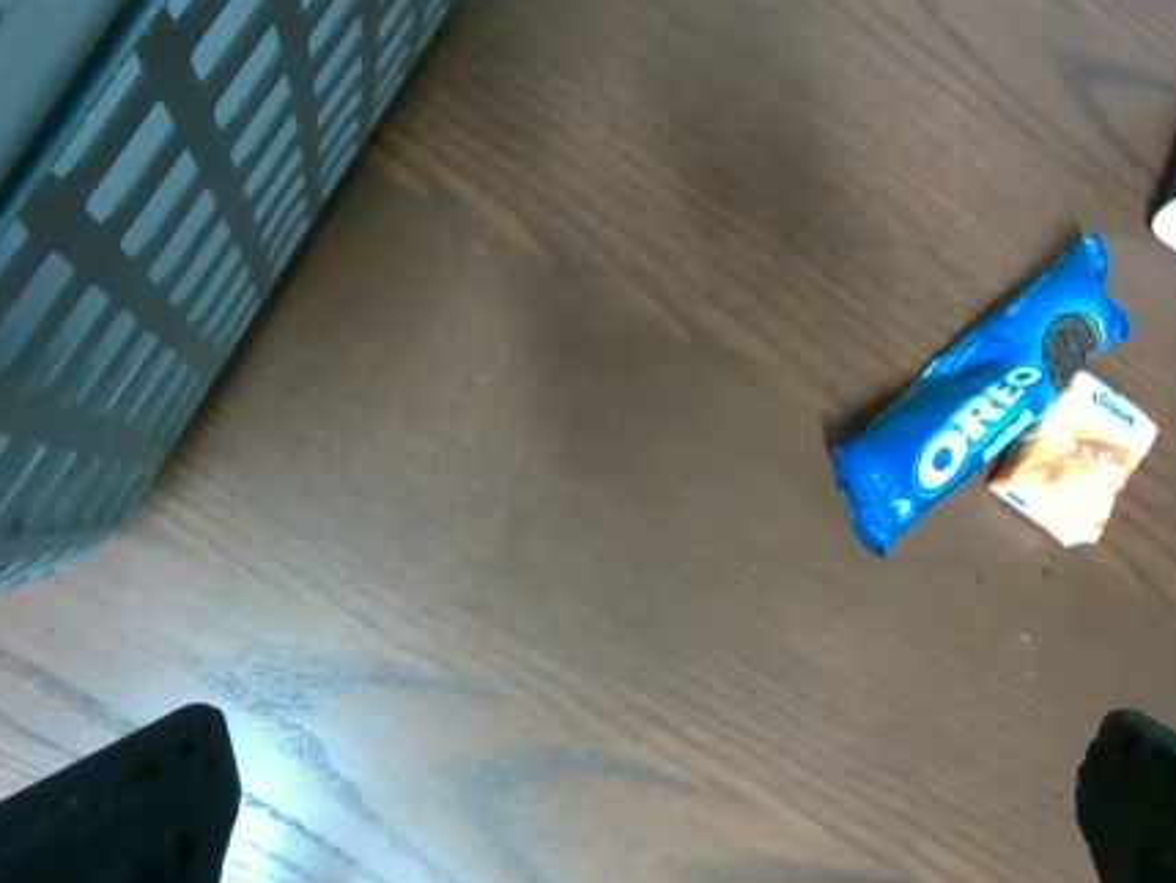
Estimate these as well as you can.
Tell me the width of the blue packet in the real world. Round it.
5 cm
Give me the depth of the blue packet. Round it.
41 cm
